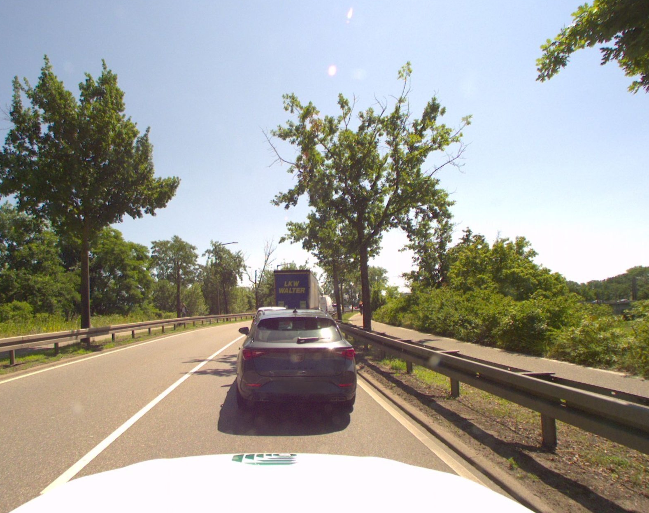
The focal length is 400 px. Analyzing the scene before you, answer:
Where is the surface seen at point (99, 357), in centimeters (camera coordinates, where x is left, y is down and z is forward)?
(682, 295, 1090)

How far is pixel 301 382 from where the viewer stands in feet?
15.7

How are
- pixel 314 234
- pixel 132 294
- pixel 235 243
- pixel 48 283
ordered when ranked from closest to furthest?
pixel 314 234, pixel 48 283, pixel 132 294, pixel 235 243

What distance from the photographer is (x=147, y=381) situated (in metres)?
7.28

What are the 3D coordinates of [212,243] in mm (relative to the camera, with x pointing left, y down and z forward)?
(11064, -1292, 38132)

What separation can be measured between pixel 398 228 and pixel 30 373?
1350cm

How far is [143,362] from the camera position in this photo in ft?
32.5

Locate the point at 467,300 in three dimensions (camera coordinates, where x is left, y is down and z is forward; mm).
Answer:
(-5318, 1742, 16370)

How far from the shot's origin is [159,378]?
25.3 feet

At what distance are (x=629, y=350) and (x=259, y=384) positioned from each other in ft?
23.0

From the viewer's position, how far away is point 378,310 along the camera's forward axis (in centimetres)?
3080

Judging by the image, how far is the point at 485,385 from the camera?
4.57 metres

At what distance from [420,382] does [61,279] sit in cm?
3449

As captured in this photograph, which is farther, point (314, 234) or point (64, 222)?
point (314, 234)

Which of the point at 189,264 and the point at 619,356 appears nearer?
the point at 619,356

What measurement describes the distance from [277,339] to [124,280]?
4062 cm

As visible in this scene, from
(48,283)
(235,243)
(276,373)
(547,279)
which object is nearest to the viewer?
(276,373)

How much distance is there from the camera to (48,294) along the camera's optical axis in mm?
27201

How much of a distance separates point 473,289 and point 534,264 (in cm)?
271

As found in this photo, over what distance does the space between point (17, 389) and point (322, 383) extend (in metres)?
5.83

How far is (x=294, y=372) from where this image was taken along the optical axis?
15.9 feet

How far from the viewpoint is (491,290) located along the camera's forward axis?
56.5 ft

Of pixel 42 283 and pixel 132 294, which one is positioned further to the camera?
pixel 132 294
